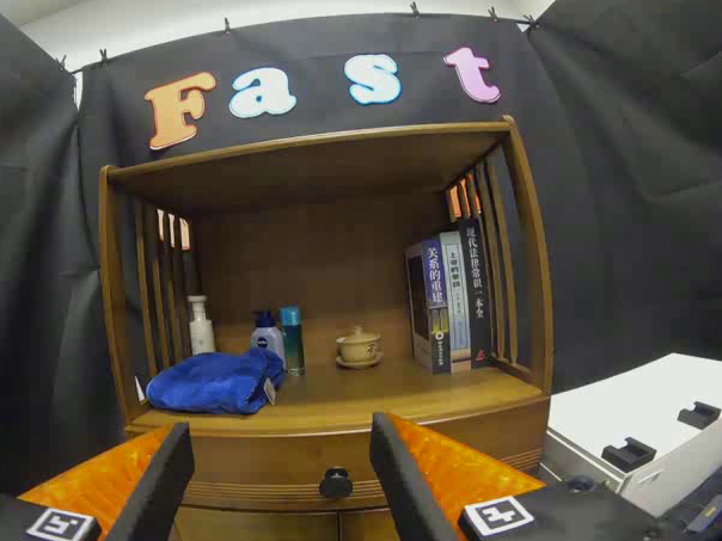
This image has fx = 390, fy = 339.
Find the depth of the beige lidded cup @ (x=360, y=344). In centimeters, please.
~73.2 centimeters
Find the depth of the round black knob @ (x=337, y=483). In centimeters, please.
~39.0 centimeters
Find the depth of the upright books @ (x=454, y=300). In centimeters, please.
~65.0 centimeters
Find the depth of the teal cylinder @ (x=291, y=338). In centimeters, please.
~73.6 centimeters
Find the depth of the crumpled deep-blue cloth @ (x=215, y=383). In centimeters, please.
~49.7 centimeters
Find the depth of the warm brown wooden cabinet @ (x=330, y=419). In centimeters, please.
~47.4 centimeters
